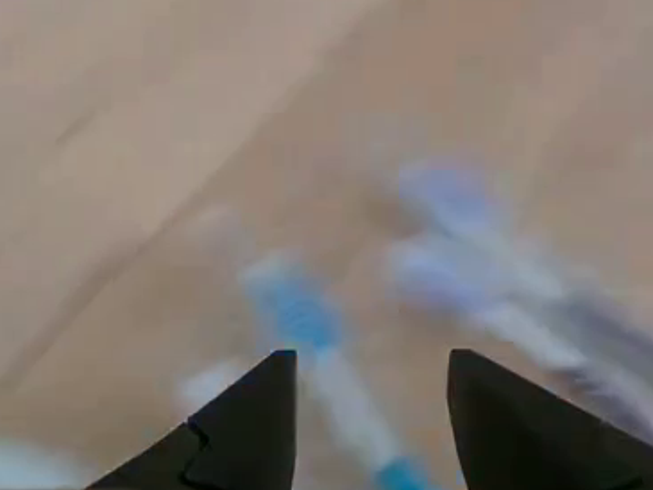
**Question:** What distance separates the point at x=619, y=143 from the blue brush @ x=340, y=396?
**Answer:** Roughly 13.5 cm

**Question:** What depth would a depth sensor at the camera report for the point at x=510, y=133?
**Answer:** Roughly 19.9 cm

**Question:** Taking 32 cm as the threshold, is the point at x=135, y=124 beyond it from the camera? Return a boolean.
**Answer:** False

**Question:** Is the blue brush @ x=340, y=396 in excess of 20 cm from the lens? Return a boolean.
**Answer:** False

